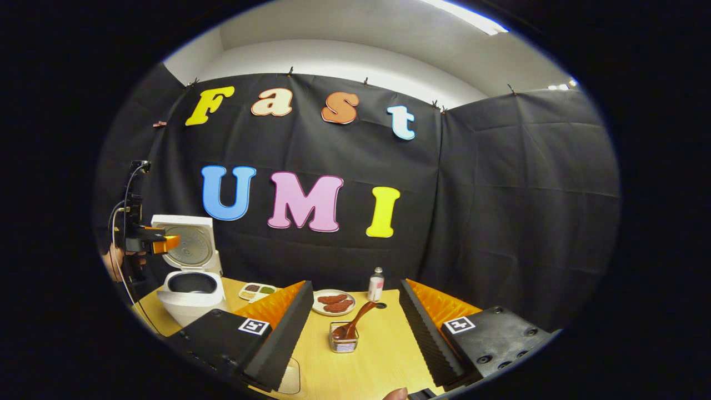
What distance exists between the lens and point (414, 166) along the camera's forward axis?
3.392 ft

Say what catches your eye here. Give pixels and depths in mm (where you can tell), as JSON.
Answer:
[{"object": "clear container", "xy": [290, 378]}, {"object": "holder", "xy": [343, 339], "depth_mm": 343}, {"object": "yellow table", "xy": [377, 361]}, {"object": "small bottle", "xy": [376, 284], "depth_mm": 669}, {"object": "cooker", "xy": [191, 294]}]

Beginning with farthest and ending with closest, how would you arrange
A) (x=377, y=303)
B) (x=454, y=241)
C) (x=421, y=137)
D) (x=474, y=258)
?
1. (x=421, y=137)
2. (x=454, y=241)
3. (x=474, y=258)
4. (x=377, y=303)

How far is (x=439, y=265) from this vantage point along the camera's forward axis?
906 millimetres

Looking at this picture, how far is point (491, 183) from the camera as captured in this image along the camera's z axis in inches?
29.46

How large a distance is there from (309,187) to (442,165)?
0.87m

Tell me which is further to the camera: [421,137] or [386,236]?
[421,137]

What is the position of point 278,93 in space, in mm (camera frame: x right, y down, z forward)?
(-450, -727, 772)

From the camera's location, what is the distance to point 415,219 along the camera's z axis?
39.88 inches

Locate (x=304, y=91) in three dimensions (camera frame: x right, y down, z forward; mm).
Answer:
(-309, -758, 825)

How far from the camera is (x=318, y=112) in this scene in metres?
0.87

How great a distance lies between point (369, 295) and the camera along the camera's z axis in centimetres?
68.3

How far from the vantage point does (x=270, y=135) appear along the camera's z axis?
787 millimetres

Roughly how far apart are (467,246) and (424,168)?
59.8 centimetres

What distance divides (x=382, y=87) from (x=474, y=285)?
5.258 ft

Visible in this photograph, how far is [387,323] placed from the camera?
51.0 centimetres

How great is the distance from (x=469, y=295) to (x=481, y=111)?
1335mm

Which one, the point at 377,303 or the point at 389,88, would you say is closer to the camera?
the point at 377,303
